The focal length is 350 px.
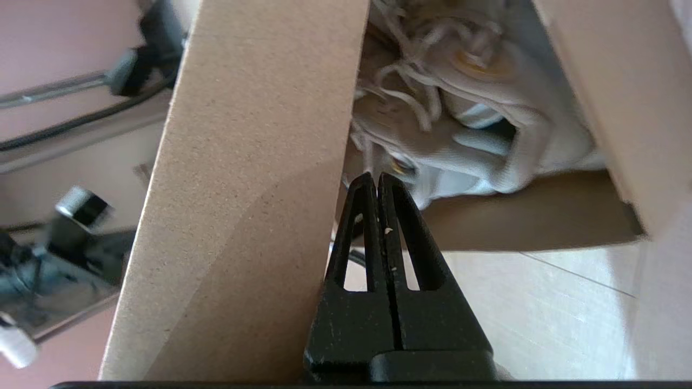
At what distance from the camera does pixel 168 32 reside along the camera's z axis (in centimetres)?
105.0

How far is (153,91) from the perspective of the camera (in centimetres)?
115.1
